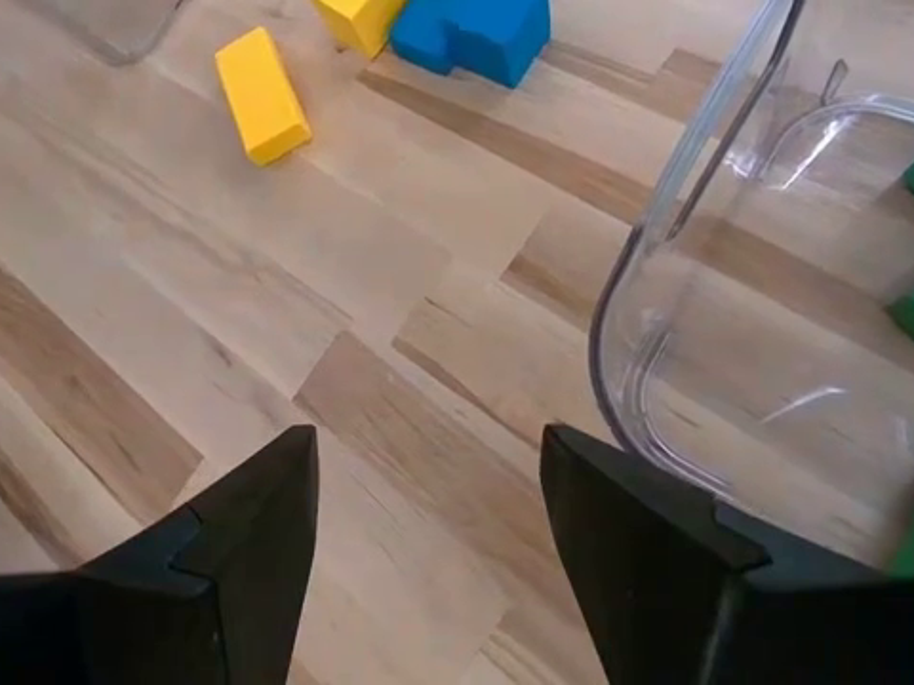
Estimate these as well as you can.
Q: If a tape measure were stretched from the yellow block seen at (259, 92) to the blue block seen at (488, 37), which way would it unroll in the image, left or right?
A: Right
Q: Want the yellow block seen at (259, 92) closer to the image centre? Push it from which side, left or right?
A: Left
